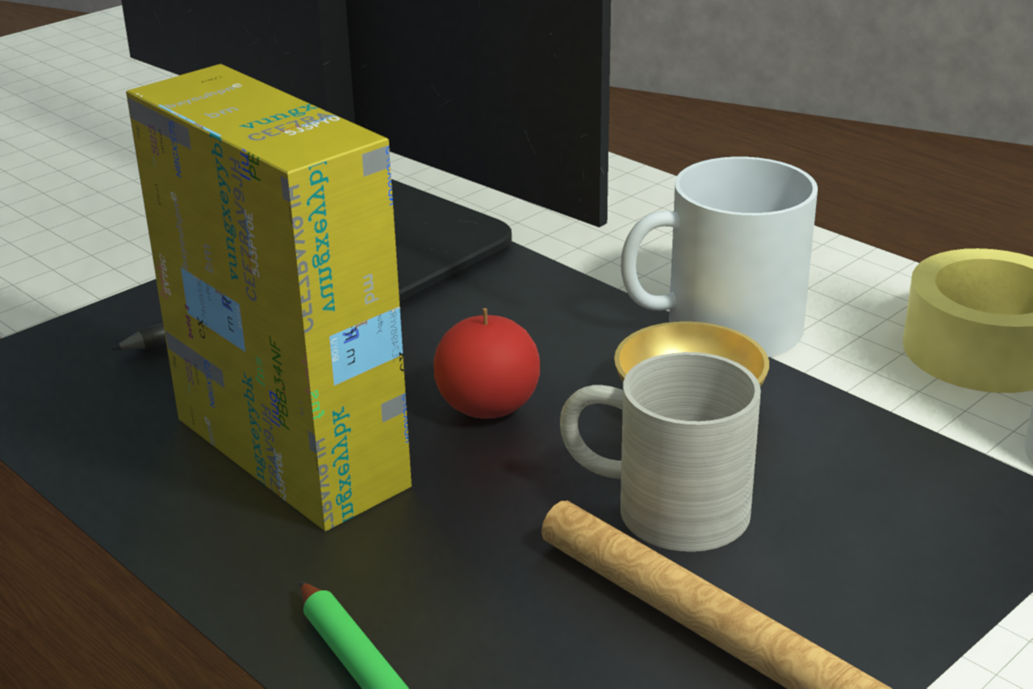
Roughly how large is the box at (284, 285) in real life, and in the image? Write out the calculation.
Physical size ≈ 25.1 cm
Edge pixels: (251, 78), (324, 529)
Apparent size = sqrt((324 - 251)^2 + (529 - 78)^2) = 457 px
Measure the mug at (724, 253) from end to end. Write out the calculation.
Physical size ≈ 11.9 cm
Edge pixels: (624, 244), (809, 261)
Apparent size = sqrt((809 - 624)^2 + (261 - 244)^2) = 186 px
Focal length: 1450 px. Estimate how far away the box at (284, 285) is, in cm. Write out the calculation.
Depth = focal length * physical size / apparent size = 1450 * 25.1 / 457 = 79.6 cm
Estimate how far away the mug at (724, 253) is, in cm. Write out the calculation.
Depth = focal length * physical size / apparent size = 1450 * 11.9 / 186 = 92.8 cm
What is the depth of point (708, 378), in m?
0.802
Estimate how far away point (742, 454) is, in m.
0.760
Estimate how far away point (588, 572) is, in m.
0.766
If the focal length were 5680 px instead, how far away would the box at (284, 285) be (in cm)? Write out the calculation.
Depth = focal length * physical size / apparent size = 5680 * 25.1 / 457 = 312.0 cm
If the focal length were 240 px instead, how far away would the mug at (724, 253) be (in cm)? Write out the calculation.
Depth = focal length * physical size / apparent size = 240 * 11.9 / 186 = 15.4 cm
